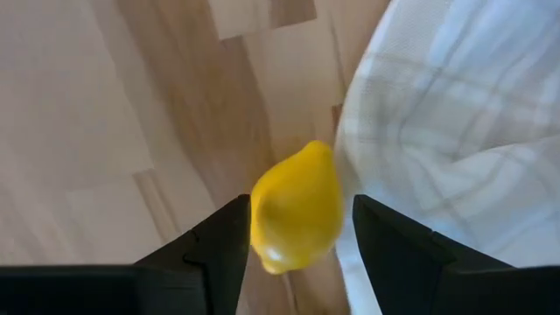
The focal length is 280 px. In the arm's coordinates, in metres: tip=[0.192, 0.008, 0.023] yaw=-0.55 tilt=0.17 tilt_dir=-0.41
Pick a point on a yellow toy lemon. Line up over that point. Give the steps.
Yellow toy lemon: at (297, 210)
Spot straight below the gripper: (302, 198)
Gap right in the picture ≈ -0.003 m
Gap up in the picture ≈ -0.005 m
Picture right, in the arm's axes = (cos(yaw), sin(yaw)) = (cos(-0.55), sin(-0.55)) = (0.853, -0.523)
Picture up, in the arm's axes = (-sin(yaw), cos(yaw)) = (0.523, 0.853)
Move = gap right × picture right + gap up × picture up = -0.003 × (0.853, -0.523) + (-0.005) × (0.523, 0.853) = (-0.005, -0.003) m
Target = tip + move = (0.192, 0.008) + (-0.005, -0.003) = (0.187, 0.005) m
Distance to move = √((-0.005)² + (-0.003)²) = 0.006 m
Already lined up (within 0.02 m)? 0.006 < 0.02, so yes
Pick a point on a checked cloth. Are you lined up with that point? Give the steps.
Checked cloth: at (455, 131)
Spot straight below the gripper: (302, 198)
Gap right in the picture ≈ 0.078 m
Gap up in the picture ≈ 0.022 m
Picture right, in the arm's axes = (cos(yaw), sin(yaw)) = (cos(-0.55), sin(-0.55)) = (0.853, -0.523)
Picture up, in the arm's axes = (-sin(yaw), cos(yaw)) = (0.523, 0.853)
Move = gap right × picture right + gap up × picture up = 0.078 × (0.853, -0.523) + 0.022 × (0.523, 0.853) = (0.078, -0.022) m
Target = tip + move = (0.192, 0.008) + (0.078, -0.022) = (0.270, -0.014) m
Distance to move = √(0.078² + (-0.022)²) = 0.081 m
Lined up (within 0.02 m)? 0.081 ≥ 0.02, so no
